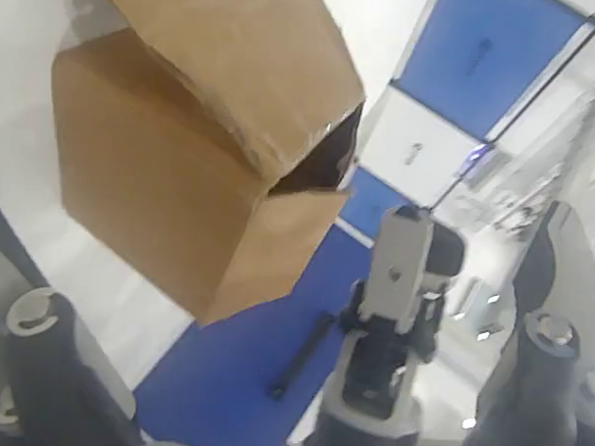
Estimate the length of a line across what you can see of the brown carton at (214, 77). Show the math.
True size ≈ 10.1 cm
Edges: (53, 77), (358, 77)
Size in the image = 358 − 53 = 305 px
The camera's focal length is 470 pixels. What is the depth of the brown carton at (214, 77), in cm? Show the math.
Distance from the camera = focal length × true size ÷ size in the image = 470 × 10.1 ÷ 305 = 15.6 cm
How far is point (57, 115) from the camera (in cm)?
16.0
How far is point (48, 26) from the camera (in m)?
0.138
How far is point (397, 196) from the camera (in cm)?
512.7
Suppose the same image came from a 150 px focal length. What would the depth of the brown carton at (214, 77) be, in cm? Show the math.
Distance from the camera = focal length × true size ÷ size in the image = 150 × 10.1 ÷ 305 = 5.0 cm
